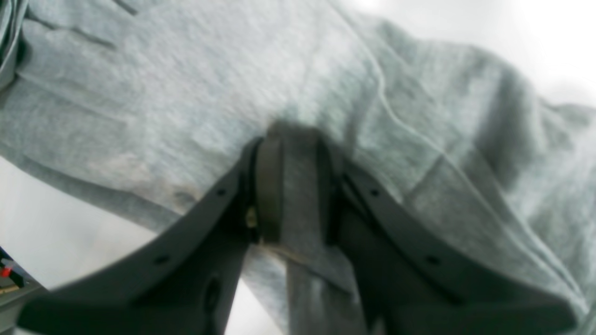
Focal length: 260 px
What distance separates point (427, 125) from the camera?
Options: 4.6 cm | 6.9 cm | 10.5 cm | 15.8 cm
10.5 cm
In this image, is point (219, 111) over 20 cm away from the camera?
Options: Yes | No
No
Is point (569, 64) nearer the camera than point (143, 63), or is it the reverse?
Options: point (143, 63) | point (569, 64)
point (569, 64)
Which sits closer to the camera, point (133, 78) or point (290, 119), in this frame?
Options: point (290, 119) | point (133, 78)
point (290, 119)
